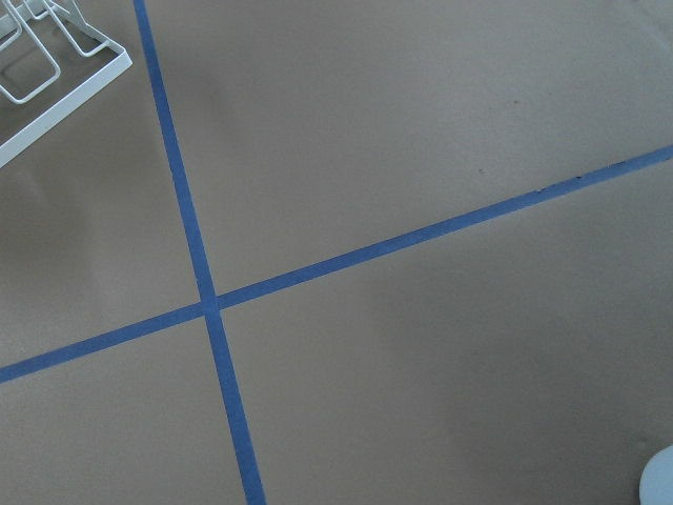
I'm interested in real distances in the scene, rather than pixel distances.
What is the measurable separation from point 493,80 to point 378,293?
0.202 m

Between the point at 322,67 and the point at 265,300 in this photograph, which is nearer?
the point at 265,300

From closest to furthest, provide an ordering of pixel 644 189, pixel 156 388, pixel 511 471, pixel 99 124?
1. pixel 511 471
2. pixel 156 388
3. pixel 644 189
4. pixel 99 124

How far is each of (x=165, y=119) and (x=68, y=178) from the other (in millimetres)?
84

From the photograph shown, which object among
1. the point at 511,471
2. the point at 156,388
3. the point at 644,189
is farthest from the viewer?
the point at 644,189

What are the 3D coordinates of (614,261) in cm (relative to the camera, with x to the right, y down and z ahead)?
(17.7, 0.4, 31.1)

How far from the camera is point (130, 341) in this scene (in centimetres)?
30.5

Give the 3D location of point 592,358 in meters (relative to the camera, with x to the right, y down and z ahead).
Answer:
(0.149, 0.060, 0.285)

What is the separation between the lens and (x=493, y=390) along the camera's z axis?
28.0 centimetres

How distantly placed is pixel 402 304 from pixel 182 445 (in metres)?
0.153

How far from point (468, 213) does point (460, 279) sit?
0.050 m

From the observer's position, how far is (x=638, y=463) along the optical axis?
0.259 meters

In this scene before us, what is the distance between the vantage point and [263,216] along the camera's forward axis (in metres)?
0.341

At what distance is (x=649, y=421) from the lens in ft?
0.877

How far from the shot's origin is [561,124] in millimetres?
362

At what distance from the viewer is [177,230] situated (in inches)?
13.35

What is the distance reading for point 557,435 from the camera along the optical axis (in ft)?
0.878

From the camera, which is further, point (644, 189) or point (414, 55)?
point (414, 55)

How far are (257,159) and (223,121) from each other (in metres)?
0.047

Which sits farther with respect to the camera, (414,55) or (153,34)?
(153,34)

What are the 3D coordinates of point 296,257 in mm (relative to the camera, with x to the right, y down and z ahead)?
(-27, 1, 325)

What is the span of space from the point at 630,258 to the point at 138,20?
442mm

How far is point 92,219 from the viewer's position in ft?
1.138
